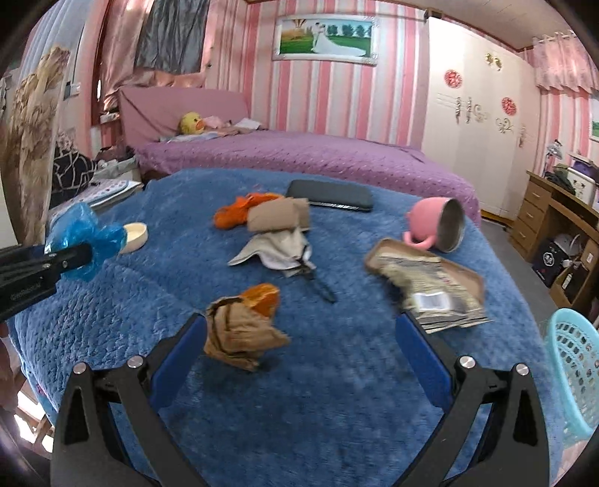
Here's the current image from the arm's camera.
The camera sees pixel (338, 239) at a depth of 1.0 feet.
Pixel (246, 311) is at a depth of 0.5 feet.
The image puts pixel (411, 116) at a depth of 7.5 feet.
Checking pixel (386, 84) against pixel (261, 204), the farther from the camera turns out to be pixel (386, 84).
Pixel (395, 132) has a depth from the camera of 8.1 feet.
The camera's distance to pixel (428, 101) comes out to 5.6 feet.
